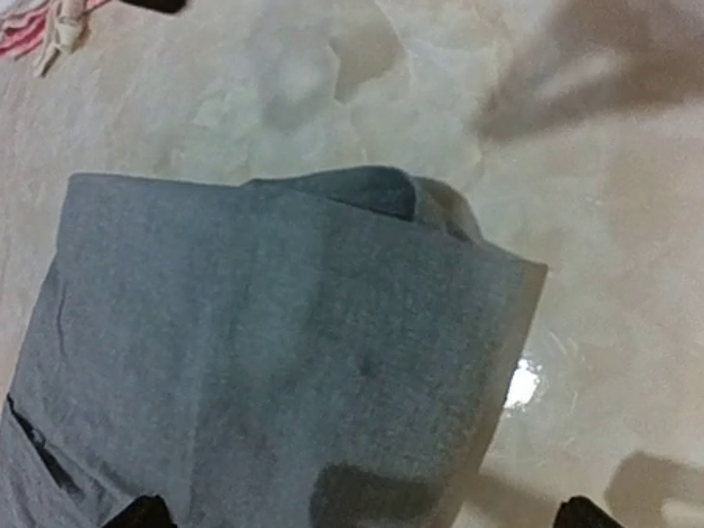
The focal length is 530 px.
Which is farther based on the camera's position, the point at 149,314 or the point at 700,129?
the point at 149,314

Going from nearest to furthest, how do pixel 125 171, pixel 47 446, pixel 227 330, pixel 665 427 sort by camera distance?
1. pixel 665 427
2. pixel 227 330
3. pixel 47 446
4. pixel 125 171

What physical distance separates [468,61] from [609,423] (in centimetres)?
11.6

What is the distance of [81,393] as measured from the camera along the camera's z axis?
0.181 metres

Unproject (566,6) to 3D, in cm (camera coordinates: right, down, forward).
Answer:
(6.7, -8.1, 14.3)

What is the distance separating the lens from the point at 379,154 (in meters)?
0.171

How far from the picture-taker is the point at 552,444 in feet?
0.419

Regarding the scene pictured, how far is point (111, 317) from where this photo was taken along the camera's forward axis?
17.9 centimetres

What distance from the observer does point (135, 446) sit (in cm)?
16.3

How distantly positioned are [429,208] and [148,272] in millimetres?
98

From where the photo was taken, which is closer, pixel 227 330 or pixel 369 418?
pixel 369 418

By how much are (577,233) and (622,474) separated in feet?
0.214

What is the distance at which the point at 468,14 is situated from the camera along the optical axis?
0.161m

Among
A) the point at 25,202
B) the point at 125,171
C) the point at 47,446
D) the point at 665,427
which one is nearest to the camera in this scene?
the point at 665,427

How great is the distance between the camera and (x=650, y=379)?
0.385ft

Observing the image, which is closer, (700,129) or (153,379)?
(700,129)

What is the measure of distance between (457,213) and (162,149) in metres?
0.150

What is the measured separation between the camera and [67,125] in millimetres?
299

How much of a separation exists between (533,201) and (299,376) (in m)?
0.080

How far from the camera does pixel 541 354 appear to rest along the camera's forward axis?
134 millimetres

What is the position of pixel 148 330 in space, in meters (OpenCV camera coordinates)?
(-0.068, 0.022, 0.167)

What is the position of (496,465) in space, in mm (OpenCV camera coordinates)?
(39, 55, 135)

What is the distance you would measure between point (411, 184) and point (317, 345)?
0.161 feet
